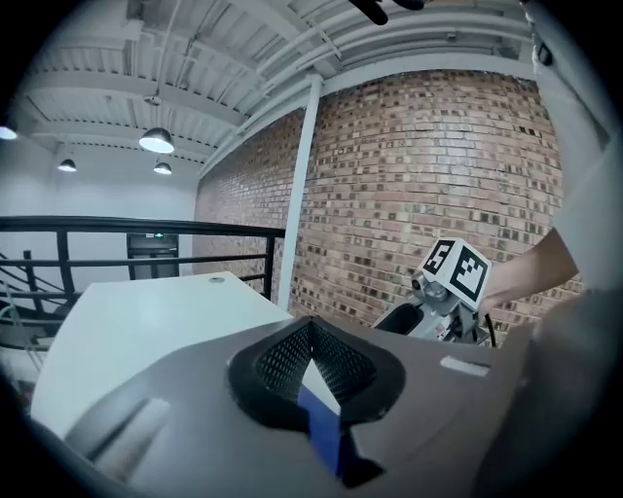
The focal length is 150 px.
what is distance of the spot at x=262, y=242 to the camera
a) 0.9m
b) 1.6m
b)
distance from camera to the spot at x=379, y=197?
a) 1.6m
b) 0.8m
b)
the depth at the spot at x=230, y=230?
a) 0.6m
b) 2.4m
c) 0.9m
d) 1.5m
c)
